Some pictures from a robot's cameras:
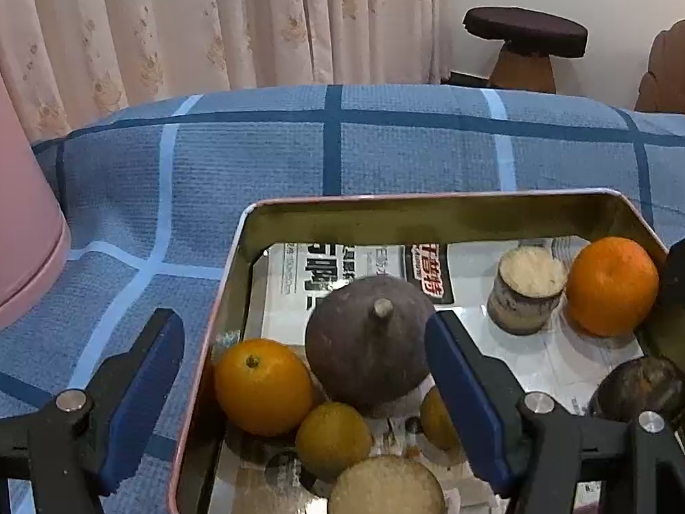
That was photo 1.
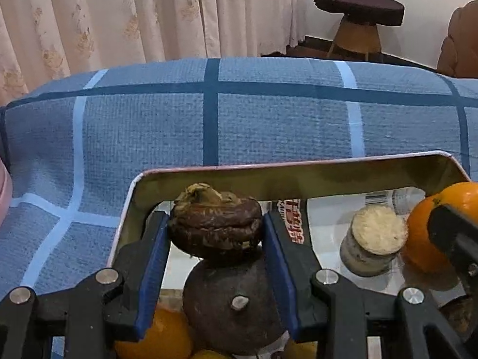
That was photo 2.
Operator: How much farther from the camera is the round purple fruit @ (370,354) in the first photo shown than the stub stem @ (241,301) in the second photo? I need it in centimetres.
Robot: 3.4 cm
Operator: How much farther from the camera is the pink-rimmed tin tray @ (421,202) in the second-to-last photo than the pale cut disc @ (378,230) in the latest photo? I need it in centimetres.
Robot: 6.1 cm
